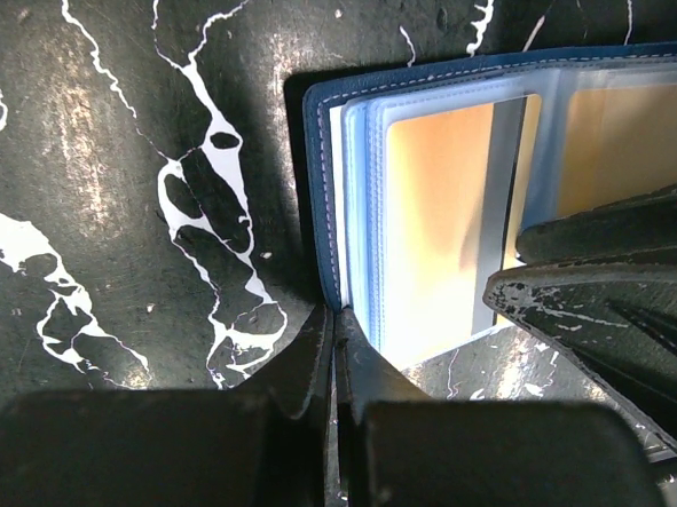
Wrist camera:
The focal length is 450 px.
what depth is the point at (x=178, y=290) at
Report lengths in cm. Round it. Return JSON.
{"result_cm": 14}
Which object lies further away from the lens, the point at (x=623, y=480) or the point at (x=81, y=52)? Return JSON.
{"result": "point at (x=81, y=52)"}
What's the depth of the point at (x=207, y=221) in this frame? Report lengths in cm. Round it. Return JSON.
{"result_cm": 13}
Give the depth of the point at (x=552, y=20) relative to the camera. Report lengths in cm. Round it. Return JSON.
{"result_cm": 13}
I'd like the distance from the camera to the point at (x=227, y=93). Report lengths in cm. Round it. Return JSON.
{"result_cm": 12}
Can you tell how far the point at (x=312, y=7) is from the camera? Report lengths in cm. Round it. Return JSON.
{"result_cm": 11}
